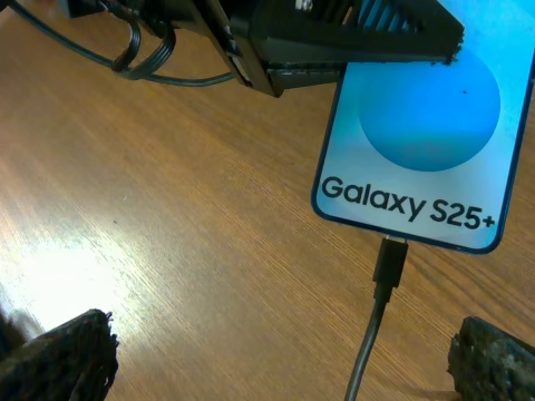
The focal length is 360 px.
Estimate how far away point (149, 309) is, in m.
0.358
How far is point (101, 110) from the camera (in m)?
0.483
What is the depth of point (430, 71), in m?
0.146
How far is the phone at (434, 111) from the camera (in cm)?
14.1
